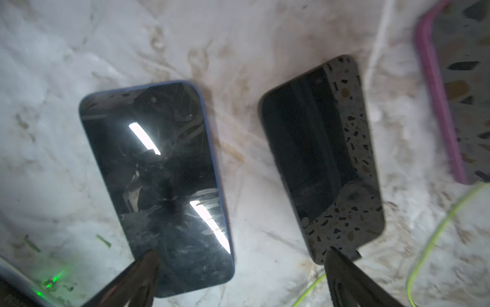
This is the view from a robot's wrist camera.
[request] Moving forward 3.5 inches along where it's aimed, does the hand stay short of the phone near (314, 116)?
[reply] no
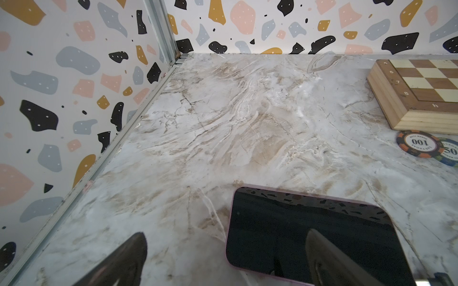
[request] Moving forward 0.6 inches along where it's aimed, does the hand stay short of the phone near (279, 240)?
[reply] yes
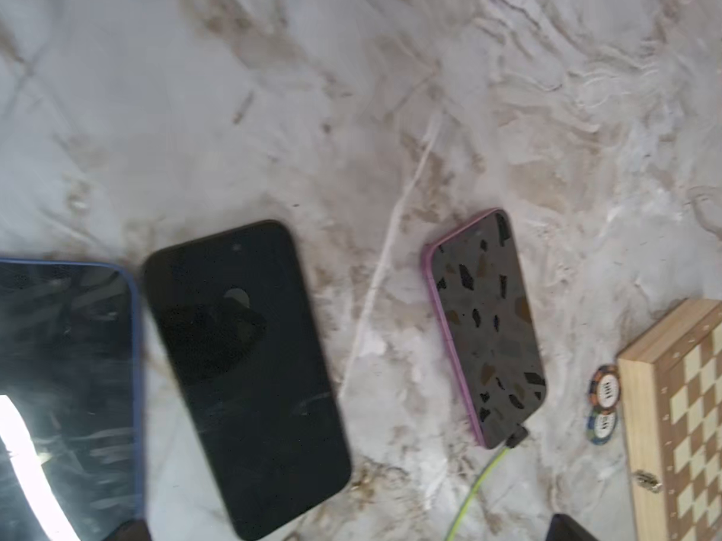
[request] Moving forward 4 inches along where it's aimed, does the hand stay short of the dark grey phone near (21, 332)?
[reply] no
